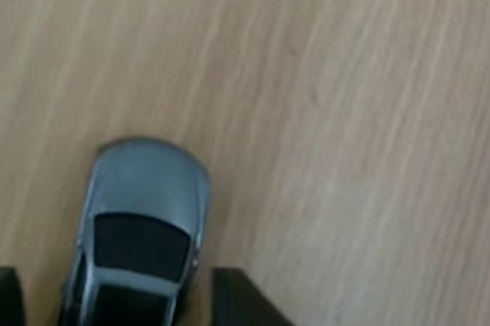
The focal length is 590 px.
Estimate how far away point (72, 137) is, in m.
0.135
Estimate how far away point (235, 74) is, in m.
0.141
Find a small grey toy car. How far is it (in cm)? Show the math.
Location: (128, 313)
Endpoints: (65, 287), (179, 313)
Size in pixels = sqrt((179 - 65)^2 + (313 - 287)^2) = 117 px
Physical size ≈ 2.3 cm
Distance from the camera = focal length * physical size / size in pixels = 590 * 2.3 / 117 = 11.6 cm
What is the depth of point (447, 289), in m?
0.141
